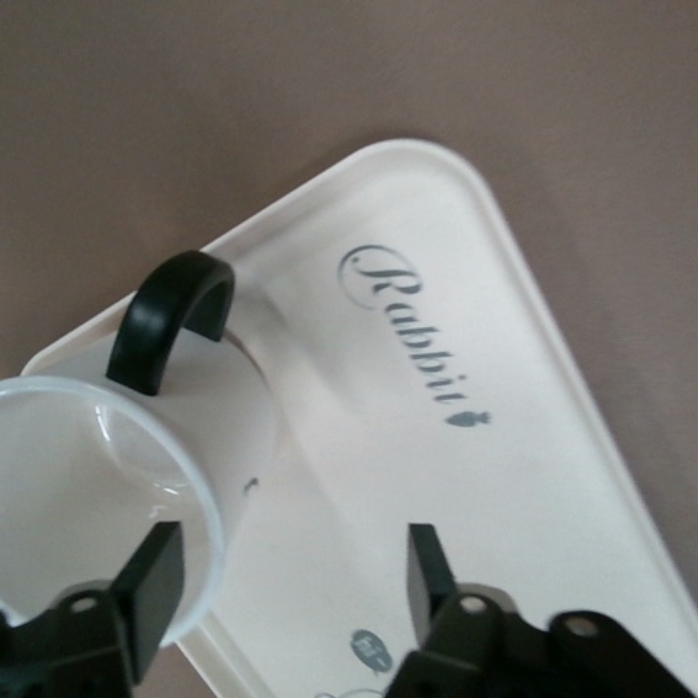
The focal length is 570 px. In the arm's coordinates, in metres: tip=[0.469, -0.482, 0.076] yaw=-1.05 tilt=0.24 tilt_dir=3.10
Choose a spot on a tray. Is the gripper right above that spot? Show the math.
Tray: at (498, 435)
Where the gripper would land: (329, 445)
Error right in the image ≈ 0.069 m
Error up in the image ≈ 0.009 m
Image right, in the arm's axes = (cos(yaw), sin(yaw)) = (cos(-1.05), sin(-1.05)) = (0.498, -0.867)
Image up, in the arm's axes = (-sin(yaw), cos(yaw)) = (0.867, 0.498)
Move = error right · image right + error up · image up = 0.069 · (0.498, -0.867) + 0.009 · (0.867, 0.498) = (0.042, -0.055) m
Target = tip + move = (0.469, -0.482) + (0.042, -0.055) = (0.511, -0.537) m
Distance to move = √(0.042² + (-0.055)²) = 0.069 m
Lined up (within 0.02 m)? 0.069 ≥ 0.02, so no
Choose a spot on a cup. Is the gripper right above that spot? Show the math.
Cup: at (101, 479)
Where the gripper would land: (329, 445)
Error right in the image ≈ -0.096 m
Error up in the image ≈ -0.011 m
Image right, in the arm's axes = (cos(yaw), sin(yaw)) = (cos(-1.05), sin(-1.05)) = (0.498, -0.867)
Image up, in the arm's axes = (-sin(yaw), cos(yaw)) = (0.867, 0.498)
Move = error right · image right + error up · image up = -0.096 · (0.498, -0.867) + (-0.011) · (0.867, 0.498) = (-0.057, 0.078) m
Target = tip + move = (0.469, -0.482) + (-0.057, 0.078) = (0.412, -0.404) m
Distance to move = √((-0.057)² + 0.078²) = 0.097 m
Lined up (within 0.02 m)? 0.097 ≥ 0.02, so no
